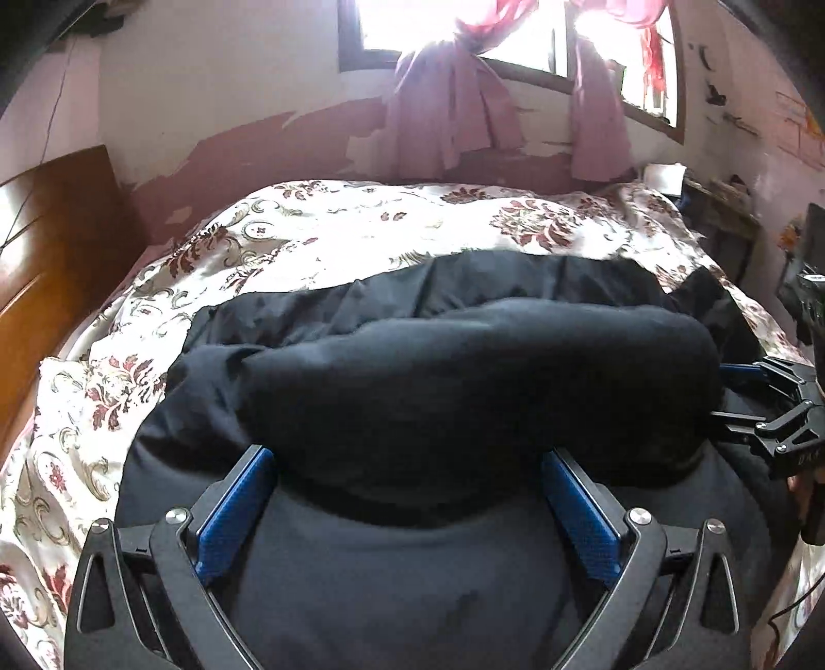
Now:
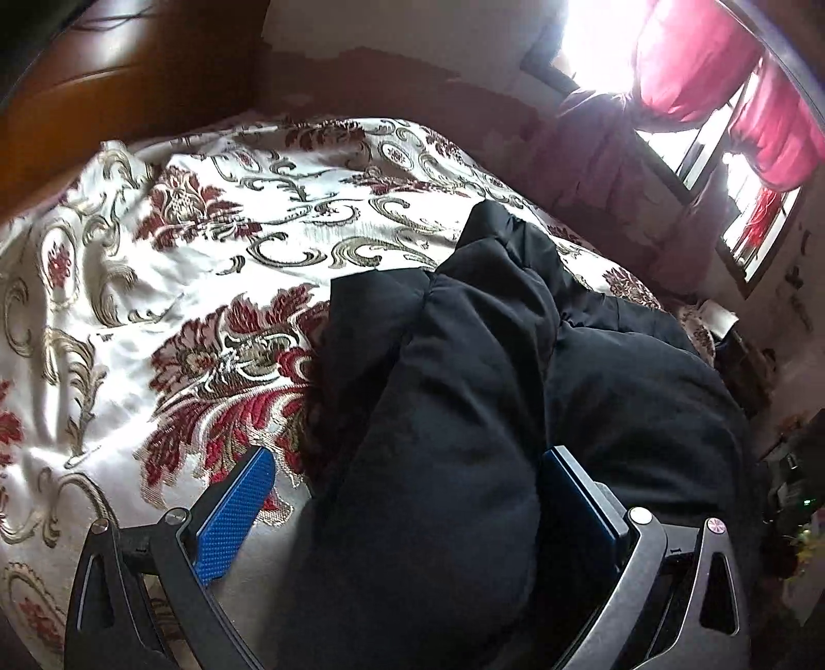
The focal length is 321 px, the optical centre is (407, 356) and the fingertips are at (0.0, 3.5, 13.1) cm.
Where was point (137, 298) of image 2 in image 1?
[113, 472]
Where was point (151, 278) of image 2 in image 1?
[115, 453]
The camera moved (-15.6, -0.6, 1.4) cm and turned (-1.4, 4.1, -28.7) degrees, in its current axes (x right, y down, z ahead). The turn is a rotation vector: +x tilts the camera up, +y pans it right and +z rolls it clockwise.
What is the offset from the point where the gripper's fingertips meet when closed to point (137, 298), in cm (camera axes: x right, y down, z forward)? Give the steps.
Same point in image 1: (113, 472)
Lens distortion: too large to triangulate
Depth ≈ 20.0 cm
Right of the camera ≈ -23.3 cm
Down from the camera ≈ -5.0 cm
Offset = (right, down, depth) − fingertips = (-23.3, -5.0, 20.0) − (0.0, 3.5, 13.1) = (-23.3, -8.5, 6.9) cm
Is that point where the fingertips would close? no
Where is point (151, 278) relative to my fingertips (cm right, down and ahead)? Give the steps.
Same point in image 1: (115, 453)
Lens distortion: too large to triangulate
Depth ≈ 21.5 cm
Right of the camera ≈ -23.2 cm
Down from the camera ≈ -7.1 cm
Offset = (right, down, depth) − fingertips = (-23.2, -7.1, 21.5) − (0.0, 3.5, 13.1) = (-23.2, -10.6, 8.4) cm
Is that point where the fingertips would close? no
